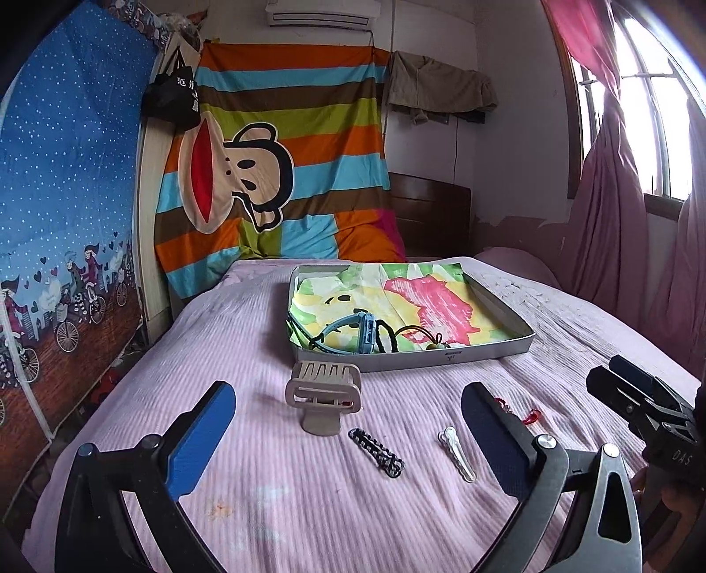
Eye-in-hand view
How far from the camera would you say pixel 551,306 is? 0.44 m.
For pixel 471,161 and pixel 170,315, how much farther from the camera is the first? 0.34 m.
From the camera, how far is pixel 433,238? 1.73 m.
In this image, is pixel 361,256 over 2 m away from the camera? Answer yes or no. No.
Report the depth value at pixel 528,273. 1.04 m.
